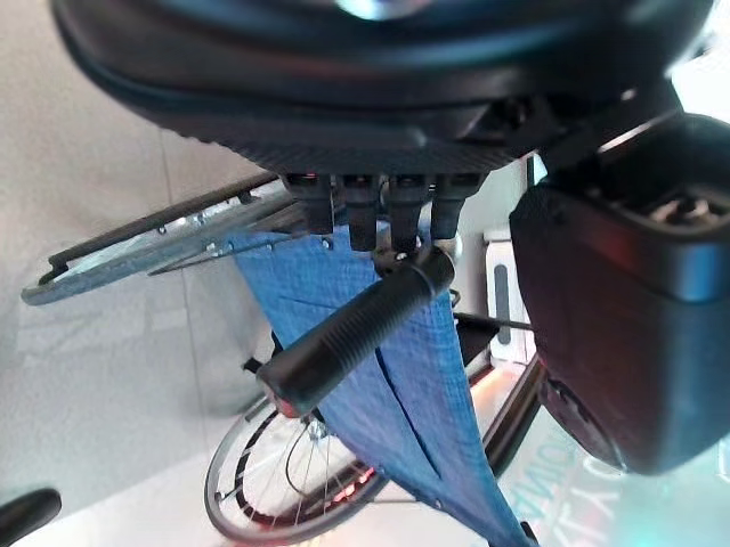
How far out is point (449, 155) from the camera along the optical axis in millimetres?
65

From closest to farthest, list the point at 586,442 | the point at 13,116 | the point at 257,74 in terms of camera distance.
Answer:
the point at 257,74
the point at 586,442
the point at 13,116

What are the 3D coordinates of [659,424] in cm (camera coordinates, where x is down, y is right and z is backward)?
(2.6, 5.1, -6.3)

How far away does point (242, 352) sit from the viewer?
0.929 metres

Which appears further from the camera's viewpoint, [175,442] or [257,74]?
[175,442]

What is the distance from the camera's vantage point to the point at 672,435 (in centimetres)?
6.4

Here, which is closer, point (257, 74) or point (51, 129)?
point (257, 74)

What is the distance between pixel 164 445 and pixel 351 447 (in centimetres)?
47.6

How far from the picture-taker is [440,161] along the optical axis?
6.9 cm

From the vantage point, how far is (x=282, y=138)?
5.9 cm

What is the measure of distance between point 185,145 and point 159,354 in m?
0.486

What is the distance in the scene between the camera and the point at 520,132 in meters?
0.057

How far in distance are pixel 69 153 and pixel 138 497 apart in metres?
0.730

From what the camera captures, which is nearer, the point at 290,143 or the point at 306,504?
the point at 290,143

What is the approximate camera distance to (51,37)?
2.031 ft

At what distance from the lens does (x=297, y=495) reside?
65.1 centimetres

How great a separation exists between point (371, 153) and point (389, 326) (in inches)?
3.74

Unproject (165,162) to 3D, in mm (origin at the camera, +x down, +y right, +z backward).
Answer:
(-276, -486, -773)

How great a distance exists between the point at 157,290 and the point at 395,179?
0.849 metres

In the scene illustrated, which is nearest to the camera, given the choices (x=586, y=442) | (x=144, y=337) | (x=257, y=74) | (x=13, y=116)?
(x=257, y=74)

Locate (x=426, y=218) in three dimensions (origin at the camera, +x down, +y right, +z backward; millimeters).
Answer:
(-32, 20, -161)

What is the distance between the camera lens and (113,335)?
0.723 m

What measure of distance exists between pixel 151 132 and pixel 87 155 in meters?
0.132
